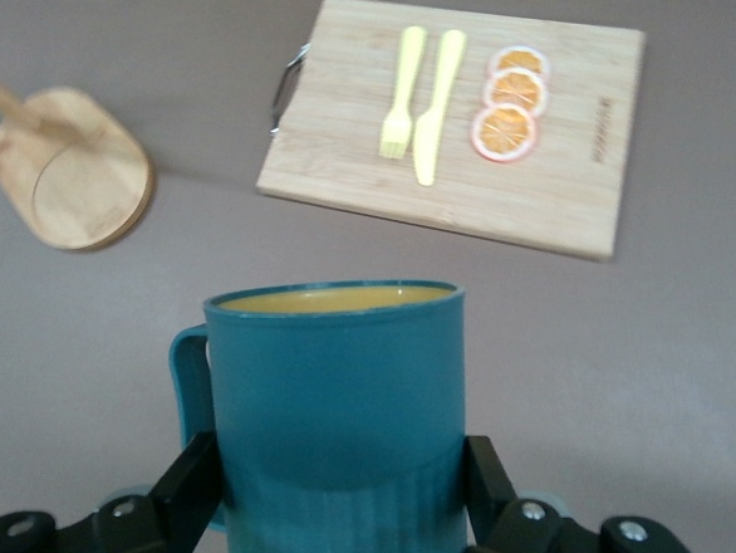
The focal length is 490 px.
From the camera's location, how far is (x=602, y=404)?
15.06 inches

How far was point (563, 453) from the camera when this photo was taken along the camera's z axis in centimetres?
37.5

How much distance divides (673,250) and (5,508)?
24.53 inches

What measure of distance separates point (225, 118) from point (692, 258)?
46.9cm

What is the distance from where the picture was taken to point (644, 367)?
0.39 meters

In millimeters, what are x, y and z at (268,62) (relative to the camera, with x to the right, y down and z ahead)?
(-110, -235, 538)

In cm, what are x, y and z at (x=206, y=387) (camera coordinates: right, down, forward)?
(-5.1, 3.5, 15.4)

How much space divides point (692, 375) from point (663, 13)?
36.3 centimetres

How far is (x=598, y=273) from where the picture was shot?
416 millimetres

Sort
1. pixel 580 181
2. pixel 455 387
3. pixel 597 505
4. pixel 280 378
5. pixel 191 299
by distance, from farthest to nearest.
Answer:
pixel 191 299, pixel 580 181, pixel 597 505, pixel 455 387, pixel 280 378

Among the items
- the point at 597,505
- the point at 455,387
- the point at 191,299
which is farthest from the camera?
the point at 191,299

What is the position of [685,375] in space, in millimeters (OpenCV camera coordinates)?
(253, 79, 381)

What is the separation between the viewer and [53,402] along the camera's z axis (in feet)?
1.47

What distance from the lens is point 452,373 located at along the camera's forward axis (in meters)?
0.13

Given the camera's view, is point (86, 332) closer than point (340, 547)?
No

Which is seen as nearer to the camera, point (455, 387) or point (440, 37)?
point (455, 387)

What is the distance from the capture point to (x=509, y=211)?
0.43 m

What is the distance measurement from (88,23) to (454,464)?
2.263 feet

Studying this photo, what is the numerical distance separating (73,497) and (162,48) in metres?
0.48

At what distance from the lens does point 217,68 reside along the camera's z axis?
1.790 feet

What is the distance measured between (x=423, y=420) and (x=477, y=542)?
4.2cm

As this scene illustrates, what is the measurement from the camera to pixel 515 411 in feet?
1.28

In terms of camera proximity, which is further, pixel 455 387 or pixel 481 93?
pixel 481 93
